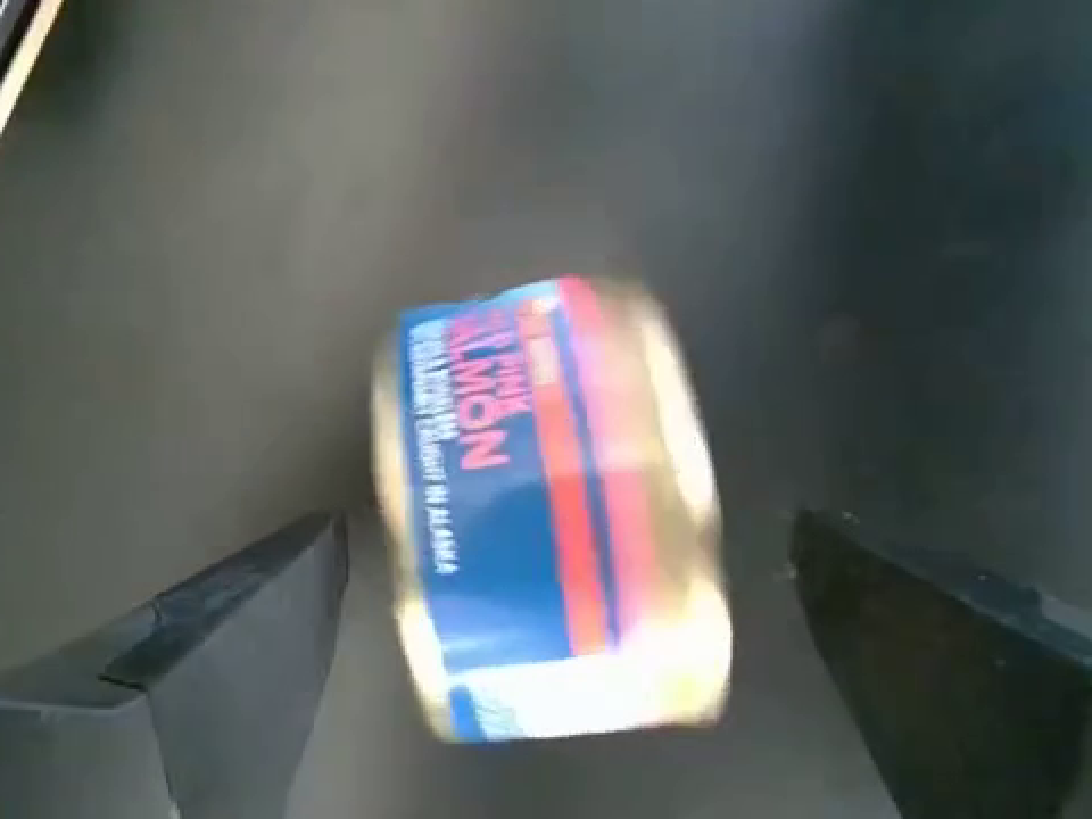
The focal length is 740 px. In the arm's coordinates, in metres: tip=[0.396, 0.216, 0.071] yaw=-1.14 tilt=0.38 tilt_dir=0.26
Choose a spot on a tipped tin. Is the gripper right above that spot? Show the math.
Tipped tin: at (553, 513)
Spot straight below the gripper: (581, 535)
Gap right in the picture: about -0.006 m
Gap up in the picture: about 0.005 m
Picture right, in the arm's axes = (cos(yaw), sin(yaw)) = (cos(-1.14), sin(-1.14)) = (0.418, -0.909)
Picture up, in the arm's axes = (-sin(yaw), cos(yaw)) = (0.909, 0.418)
Move = gap right * picture right + gap up * picture up = -0.006 * (0.418, -0.909) + 0.005 * (0.909, 0.418) = (0.002, 0.008) m
New position = tip + move = (0.396, 0.216) + (0.002, 0.008) = (0.398, 0.224) m
Distance to move = sqrt(0.002^2 + 0.008^2) = 0.008 m
Lined up (within 0.02 m)? 0.008 < 0.02, so yes
